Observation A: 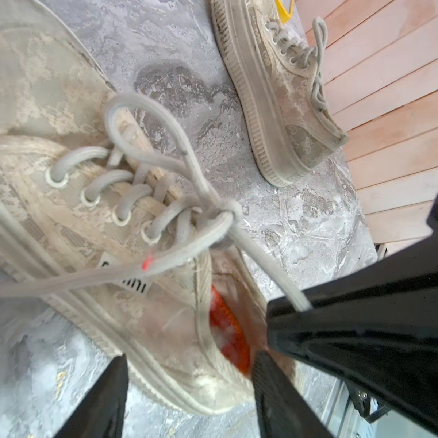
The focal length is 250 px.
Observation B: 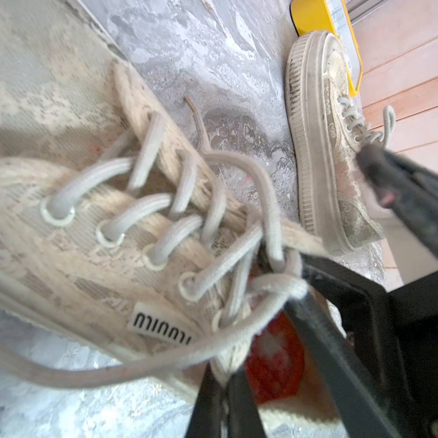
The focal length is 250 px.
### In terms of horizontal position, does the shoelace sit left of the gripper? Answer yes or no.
No

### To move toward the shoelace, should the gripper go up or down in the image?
up

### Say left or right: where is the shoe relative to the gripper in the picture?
right

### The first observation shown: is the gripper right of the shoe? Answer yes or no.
No

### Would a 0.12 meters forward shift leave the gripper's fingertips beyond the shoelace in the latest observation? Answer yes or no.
No

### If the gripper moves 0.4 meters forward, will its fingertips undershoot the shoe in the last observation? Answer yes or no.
No

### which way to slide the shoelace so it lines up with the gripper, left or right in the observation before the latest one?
left

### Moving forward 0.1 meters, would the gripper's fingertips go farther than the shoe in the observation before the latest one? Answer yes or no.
No

